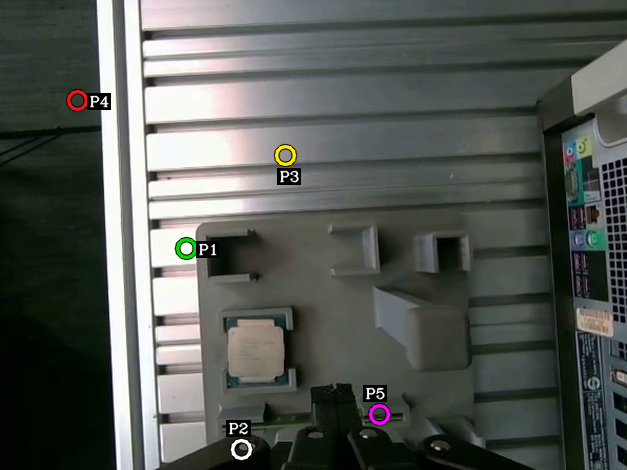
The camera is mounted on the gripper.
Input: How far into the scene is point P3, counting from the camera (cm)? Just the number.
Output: 34.8
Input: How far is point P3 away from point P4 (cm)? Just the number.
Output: 111.6
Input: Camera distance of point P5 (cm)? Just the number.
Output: 31.3
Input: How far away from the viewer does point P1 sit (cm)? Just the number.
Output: 34.3
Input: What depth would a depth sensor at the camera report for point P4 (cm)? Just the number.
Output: 118.9
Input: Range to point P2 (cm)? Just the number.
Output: 10.1
